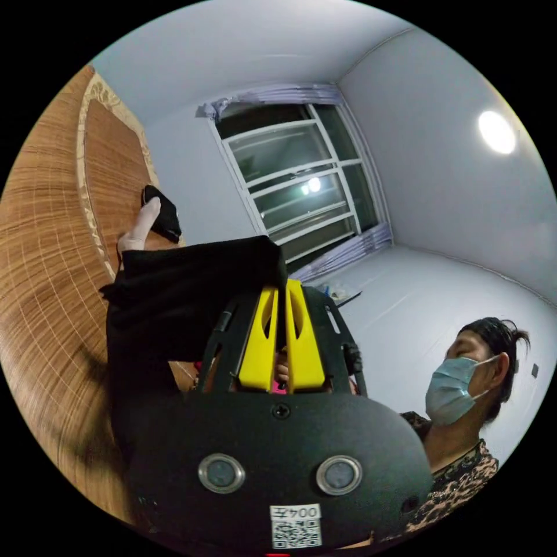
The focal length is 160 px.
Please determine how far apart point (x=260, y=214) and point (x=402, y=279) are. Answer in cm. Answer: 249 centimetres
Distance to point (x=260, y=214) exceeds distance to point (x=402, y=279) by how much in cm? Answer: 46 centimetres
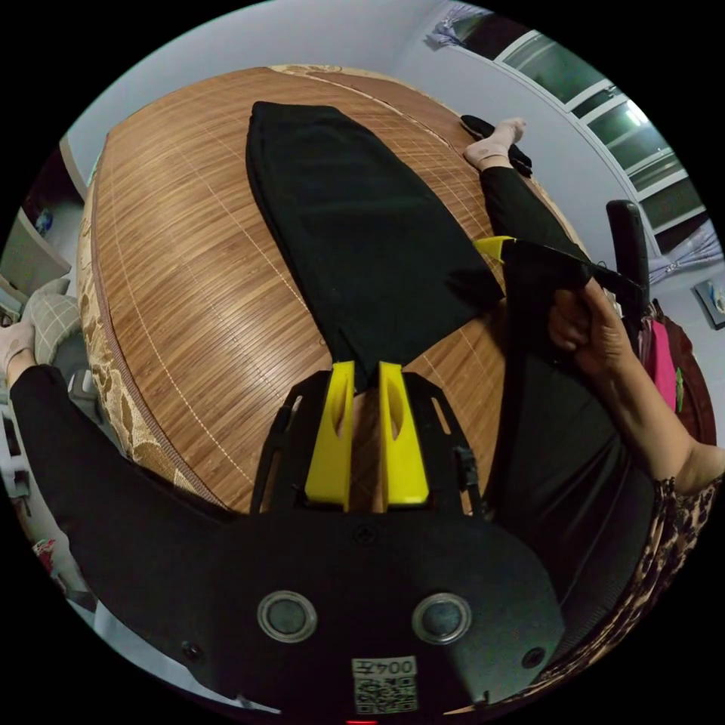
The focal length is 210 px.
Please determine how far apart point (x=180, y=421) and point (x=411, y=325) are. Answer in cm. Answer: 32 centimetres
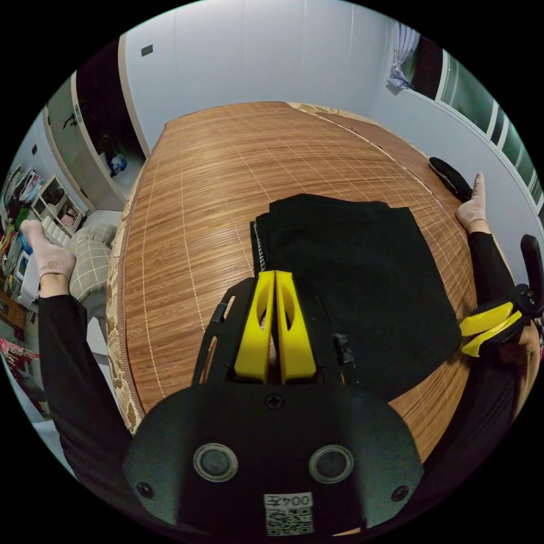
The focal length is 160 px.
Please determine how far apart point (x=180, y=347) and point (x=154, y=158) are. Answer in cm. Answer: 70 centimetres
